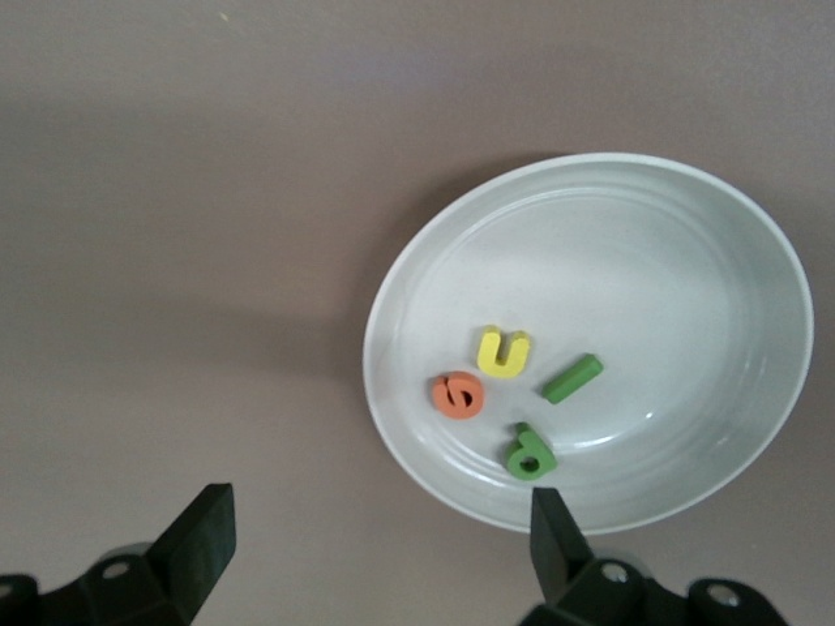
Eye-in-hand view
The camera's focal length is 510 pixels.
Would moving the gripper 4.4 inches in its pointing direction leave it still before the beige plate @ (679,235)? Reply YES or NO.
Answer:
NO.
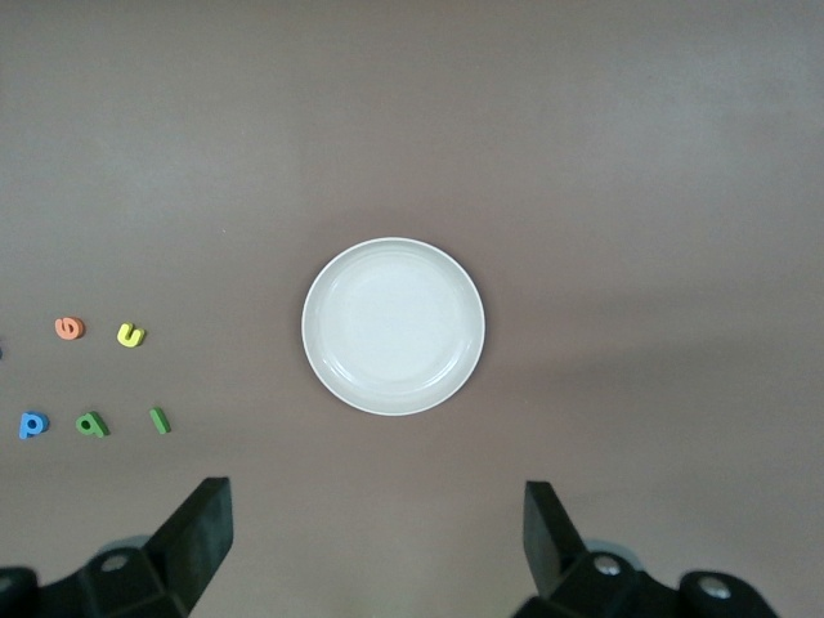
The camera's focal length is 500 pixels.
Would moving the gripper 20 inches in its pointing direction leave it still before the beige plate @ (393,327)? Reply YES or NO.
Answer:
NO.
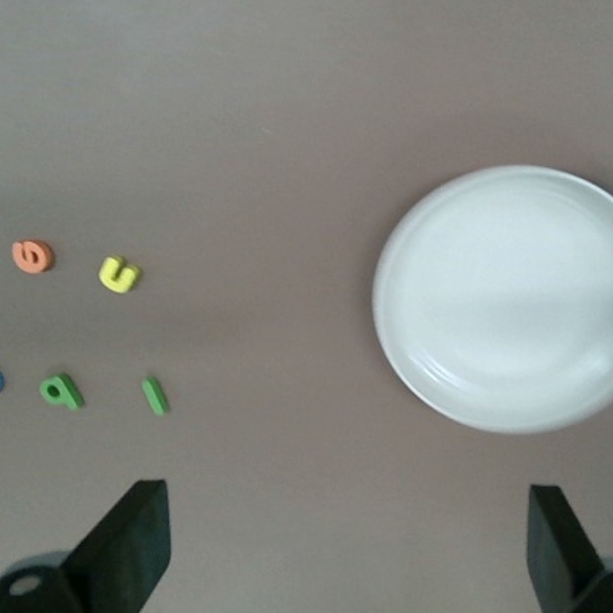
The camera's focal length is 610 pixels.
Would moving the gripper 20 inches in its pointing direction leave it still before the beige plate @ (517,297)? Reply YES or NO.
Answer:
NO.
